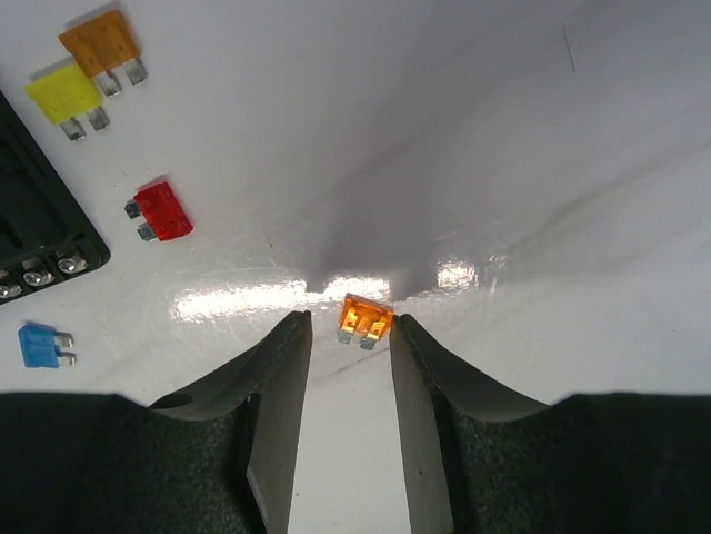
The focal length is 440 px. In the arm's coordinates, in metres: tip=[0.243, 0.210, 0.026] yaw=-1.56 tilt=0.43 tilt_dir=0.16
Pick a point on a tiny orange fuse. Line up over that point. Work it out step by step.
Tiny orange fuse: at (367, 319)
Spot straight below the gripper: (346, 300)
Gap right in the picture ≈ 0.008 m
Gap up in the picture ≈ -0.007 m
Picture right, in the arm's axes = (cos(yaw), sin(yaw)) = (cos(-1.56), sin(-1.56)) = (0.011, -1.000)
Picture up, in the arm's axes = (-sin(yaw), cos(yaw)) = (1.000, 0.011)
Move = gap right · picture right + gap up · picture up = 0.008 · (0.011, -1.000) + (-0.007) · (1.000, 0.011) = (-0.007, -0.008) m
Target = tip + move = (0.243, 0.210) + (-0.007, -0.008) = (0.236, 0.202) m
Length of the move = √((-0.007)² + (-0.008)²) = 0.011 m
Lined up to begin with (within 0.02 m)? 0.011 < 0.02, so yes
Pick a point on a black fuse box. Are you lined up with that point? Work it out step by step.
Black fuse box: at (50, 244)
Spot straight below the gripper: (346, 300)
Gap right in the picture ≈ -0.092 m
Gap up in the picture ≈ 0.029 m
Picture right, in the arm's axes = (cos(yaw), sin(yaw)) = (cos(-1.56), sin(-1.56)) = (0.011, -1.000)
Picture up, in the arm's axes = (-sin(yaw), cos(yaw)) = (1.000, 0.011)
Move = gap right · picture right + gap up · picture up = -0.092 · (0.011, -1.000) + 0.029 · (1.000, 0.011) = (0.028, 0.092) m
Target = tip + move = (0.243, 0.210) + (0.028, 0.092) = (0.271, 0.302) m
Length of the move = √(0.028² + 0.092²) = 0.096 m
Lined up (within 0.02 m)? 0.096 ≥ 0.02, so no
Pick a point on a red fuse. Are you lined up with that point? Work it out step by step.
Red fuse: at (167, 223)
Spot straight below the gripper: (346, 300)
Gap right in the picture ≈ -0.060 m
Gap up in the picture ≈ 0.032 m
Picture right, in the arm's axes = (cos(yaw), sin(yaw)) = (cos(-1.56), sin(-1.56)) = (0.011, -1.000)
Picture up, in the arm's axes = (-sin(yaw), cos(yaw)) = (1.000, 0.011)
Move = gap right · picture right + gap up · picture up = -0.060 · (0.011, -1.000) + 0.032 · (1.000, 0.011) = (0.031, 0.060) m
Target = tip + move = (0.243, 0.210) + (0.031, 0.060) = (0.274, 0.270) m
Length of the move = √(0.031² + 0.060²) = 0.068 m
Lined up (within 0.02 m)? 0.068 ≥ 0.02, so no
